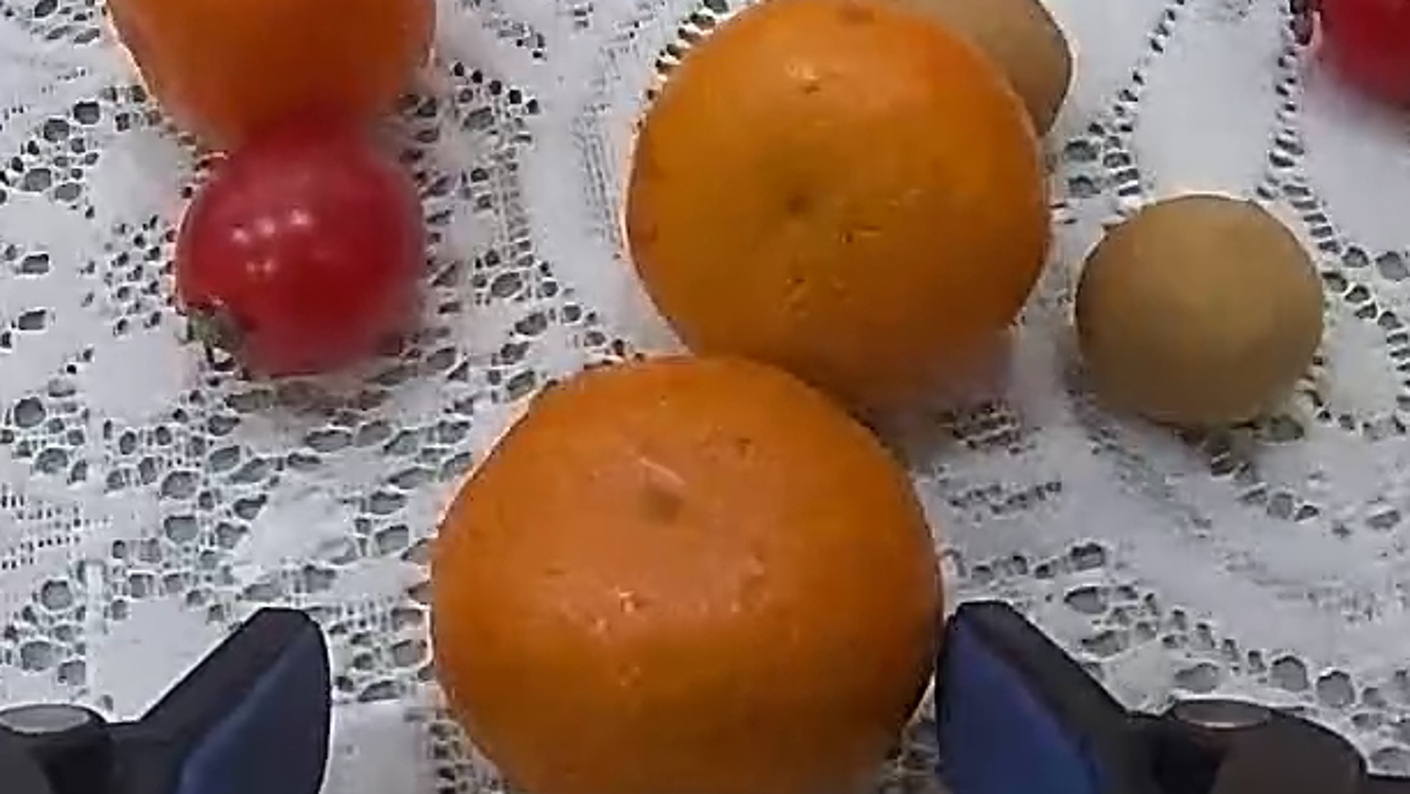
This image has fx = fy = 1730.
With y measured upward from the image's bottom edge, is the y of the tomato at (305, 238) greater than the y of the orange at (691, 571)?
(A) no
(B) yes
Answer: (B) yes
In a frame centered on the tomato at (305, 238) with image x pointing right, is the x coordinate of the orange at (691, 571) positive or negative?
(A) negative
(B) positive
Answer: (B) positive
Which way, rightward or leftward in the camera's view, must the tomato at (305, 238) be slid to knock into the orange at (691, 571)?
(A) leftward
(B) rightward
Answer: (B) rightward
